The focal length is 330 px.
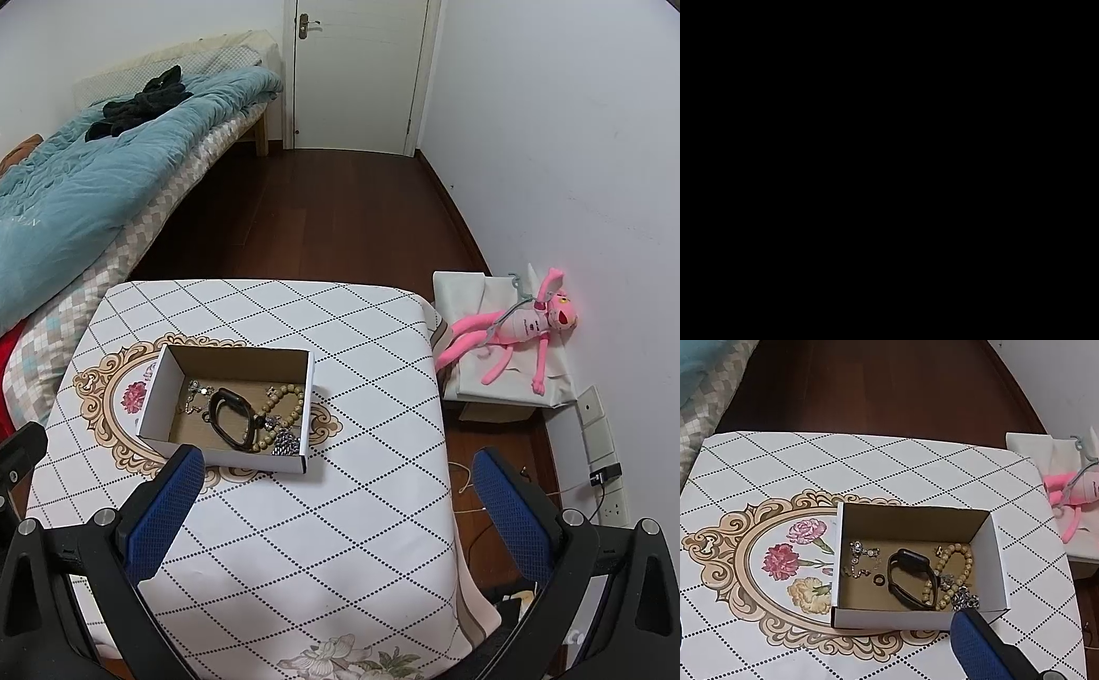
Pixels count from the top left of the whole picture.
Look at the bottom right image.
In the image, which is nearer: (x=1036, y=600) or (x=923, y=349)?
(x=1036, y=600)

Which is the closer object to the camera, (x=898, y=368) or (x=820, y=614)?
(x=820, y=614)

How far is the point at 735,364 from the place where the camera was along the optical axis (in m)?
0.647

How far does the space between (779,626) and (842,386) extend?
3.979ft

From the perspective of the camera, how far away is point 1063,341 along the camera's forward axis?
3.343 ft

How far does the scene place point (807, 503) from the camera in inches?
16.97

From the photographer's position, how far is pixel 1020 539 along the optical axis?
0.453 meters

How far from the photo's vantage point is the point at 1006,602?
0.315m

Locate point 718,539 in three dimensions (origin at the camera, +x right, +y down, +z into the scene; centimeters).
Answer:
(-21.6, 3.9, 37.8)

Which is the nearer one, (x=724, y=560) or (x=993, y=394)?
(x=724, y=560)

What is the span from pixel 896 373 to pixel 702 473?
122.8cm

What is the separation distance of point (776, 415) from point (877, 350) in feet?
2.411

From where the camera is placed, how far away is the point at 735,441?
1.570 feet

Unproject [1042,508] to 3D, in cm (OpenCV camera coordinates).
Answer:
(25.0, -0.2, 49.3)

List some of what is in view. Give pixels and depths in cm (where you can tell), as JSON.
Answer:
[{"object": "pink plush toy", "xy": [1091, 487], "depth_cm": 81.6}, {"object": "small black ring", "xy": [879, 580]}, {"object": "small open cardboard box", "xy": [999, 562], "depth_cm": 34.4}, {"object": "black wristband", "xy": [911, 578], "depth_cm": 38.9}, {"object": "wooden bead bracelet", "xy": [956, 562]}]

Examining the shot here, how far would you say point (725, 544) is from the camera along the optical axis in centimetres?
37.6

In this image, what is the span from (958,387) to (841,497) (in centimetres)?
124.1

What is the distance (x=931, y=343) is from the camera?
5.678 ft
